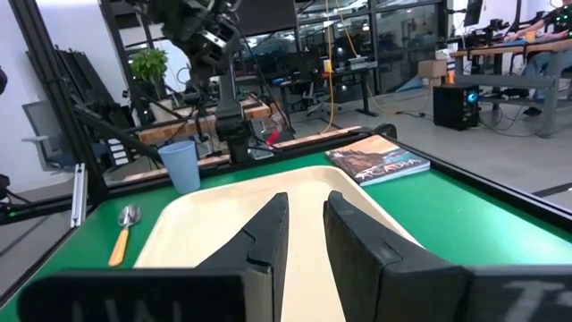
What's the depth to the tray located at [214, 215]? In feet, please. 1.7
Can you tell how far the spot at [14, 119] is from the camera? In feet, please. 11.0
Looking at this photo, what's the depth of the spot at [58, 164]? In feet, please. 9.2
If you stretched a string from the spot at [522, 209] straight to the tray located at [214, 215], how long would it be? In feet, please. 1.6
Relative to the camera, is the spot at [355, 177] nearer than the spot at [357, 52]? Yes
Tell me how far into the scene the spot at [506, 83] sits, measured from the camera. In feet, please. 10.2
